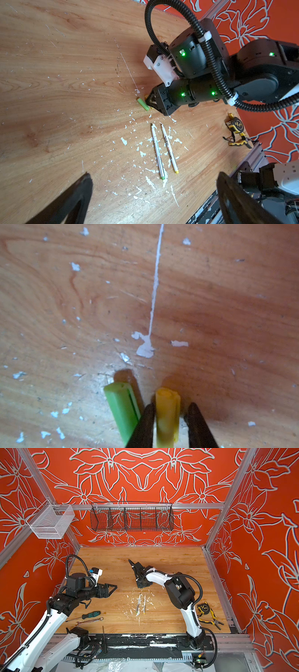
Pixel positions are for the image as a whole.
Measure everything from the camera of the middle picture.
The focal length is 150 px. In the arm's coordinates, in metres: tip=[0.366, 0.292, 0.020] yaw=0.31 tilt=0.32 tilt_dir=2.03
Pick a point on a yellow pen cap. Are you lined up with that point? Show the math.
Yellow pen cap: at (167, 419)
Where the gripper would land: (169, 411)
Offset right in the picture ≈ -0.001 m
Offset up in the picture ≈ 0.000 m
Picture right, in the arm's axes = (cos(yaw), sin(yaw)) = (cos(0.31), sin(0.31)) = (0.952, 0.305)
Picture up, in the arm's axes = (-sin(yaw), cos(yaw)) = (-0.305, 0.952)
Move = offset right · picture right + offset up · picture up = -0.001 · (0.952, 0.305) + 0.000 · (-0.305, 0.952) = (-0.001, 0.000) m
Target = tip + move = (0.366, 0.292) + (-0.001, 0.000) = (0.365, 0.292) m
Distance to move = √((-0.001)² + 0.000²) = 0.001 m
Lined up (within 0.02 m)? 0.001 < 0.02, so yes
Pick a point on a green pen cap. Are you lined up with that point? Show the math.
Green pen cap: at (121, 409)
Where the gripper would land: (169, 411)
Offset right in the picture ≈ -0.028 m
Offset up in the picture ≈ 0.006 m
Picture right, in the arm's axes = (cos(yaw), sin(yaw)) = (cos(0.31), sin(0.31)) = (0.952, 0.305)
Picture up, in the arm's axes = (-sin(yaw), cos(yaw)) = (-0.305, 0.952)
Move = offset right · picture right + offset up · picture up = -0.028 · (0.952, 0.305) + 0.006 · (-0.305, 0.952) = (-0.028, -0.003) m
Target = tip + move = (0.366, 0.292) + (-0.028, -0.003) = (0.338, 0.289) m
Distance to move = √((-0.028)² + (-0.003)²) = 0.028 m
Lined up (within 0.02 m)? 0.028 ≥ 0.02, so no
